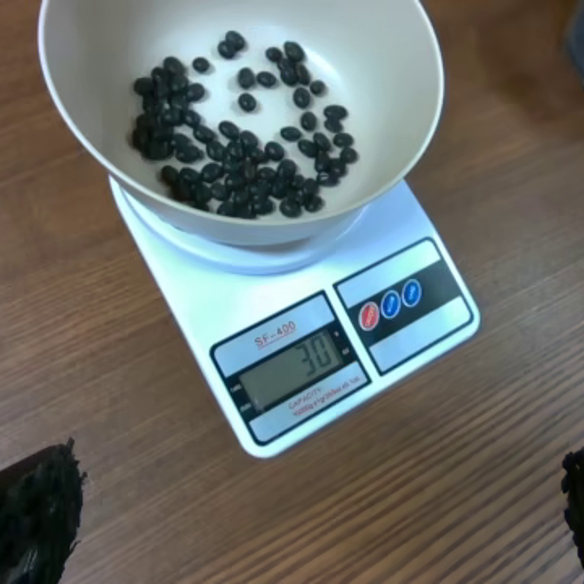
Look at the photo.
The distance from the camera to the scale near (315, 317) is two hundred seventy-six millimetres.
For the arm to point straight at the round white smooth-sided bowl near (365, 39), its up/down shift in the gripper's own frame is seventy-one millimetres up.
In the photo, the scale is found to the left of the gripper.
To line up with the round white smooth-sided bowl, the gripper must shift right.
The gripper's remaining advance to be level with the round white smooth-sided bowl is two hundred thirty-six millimetres.
